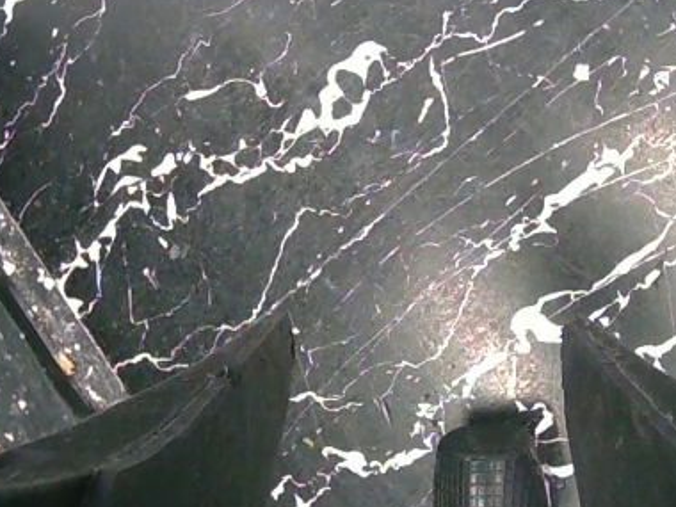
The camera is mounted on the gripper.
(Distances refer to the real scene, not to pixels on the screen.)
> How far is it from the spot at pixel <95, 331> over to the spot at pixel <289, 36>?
0.174 metres
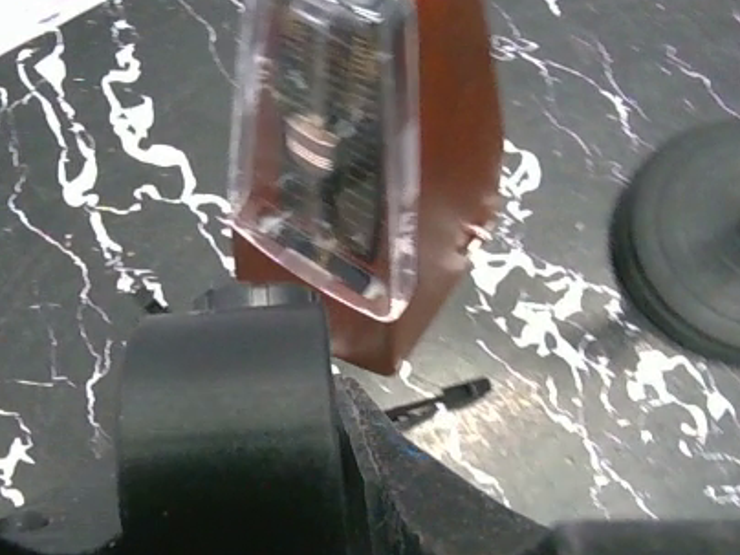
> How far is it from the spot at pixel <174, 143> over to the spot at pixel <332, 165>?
0.181 metres
